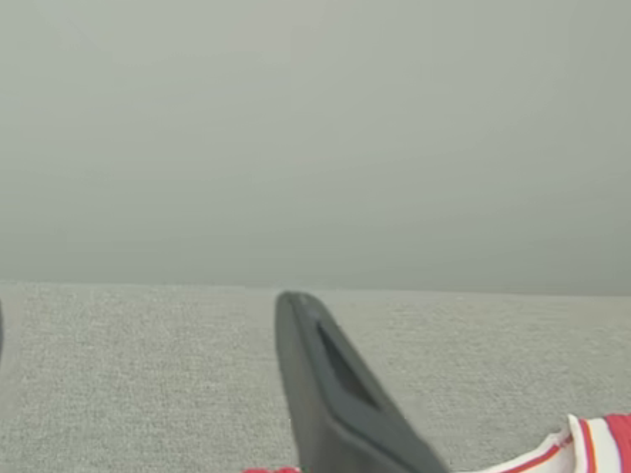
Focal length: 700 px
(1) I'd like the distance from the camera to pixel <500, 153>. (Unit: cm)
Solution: ~75.4 centimetres
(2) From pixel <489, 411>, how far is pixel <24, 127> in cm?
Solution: ~46.5 centimetres
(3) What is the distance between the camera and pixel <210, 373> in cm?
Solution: ~37.9 centimetres
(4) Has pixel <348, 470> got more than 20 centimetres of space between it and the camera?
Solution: no
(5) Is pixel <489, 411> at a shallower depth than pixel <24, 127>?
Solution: yes
